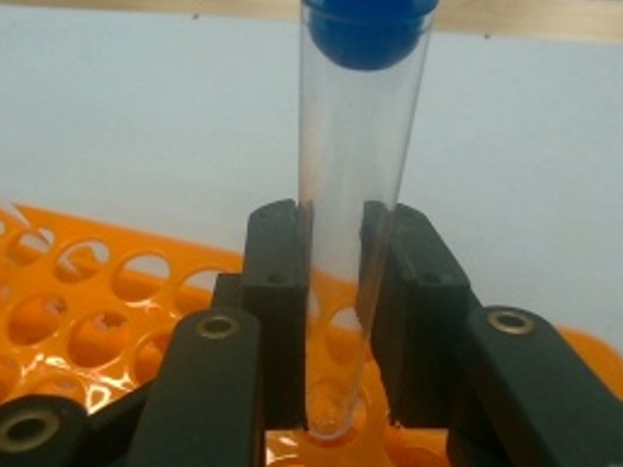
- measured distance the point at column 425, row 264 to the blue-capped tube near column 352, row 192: 0.02 metres.
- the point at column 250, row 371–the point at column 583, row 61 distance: 0.30 metres.
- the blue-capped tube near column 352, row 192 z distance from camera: 0.07 metres.
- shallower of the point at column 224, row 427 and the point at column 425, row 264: The point at column 224, row 427.
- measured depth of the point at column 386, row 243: 0.08 metres.
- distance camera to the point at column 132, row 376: 0.13 metres.
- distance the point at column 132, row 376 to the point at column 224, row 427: 0.09 metres.
